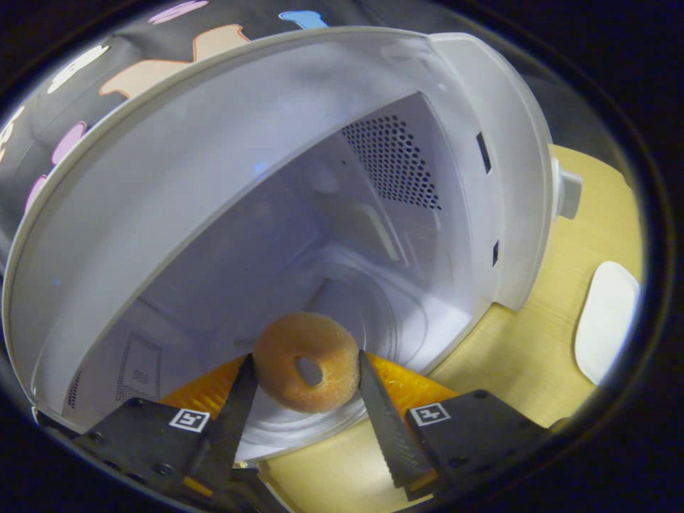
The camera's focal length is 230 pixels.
The distance between the lens and point (x=135, y=362) is 13.8 cm.
In this image, the depth of the turntable at (x=372, y=313) is roughly 20.4 cm.
Point (x=354, y=226) has a depth from the camera of 22.1 cm.
The 3D distance between the turntable at (x=372, y=313) and point (x=240, y=239) comes to 18.3 cm.
The range offset of point (x=255, y=318) beyond point (x=387, y=244) is 5.2 cm.
The camera's distance to point (x=149, y=306) comes out to 19.9 cm.
In camera coordinates, point (x=288, y=309) has a depth of 24.1 cm.
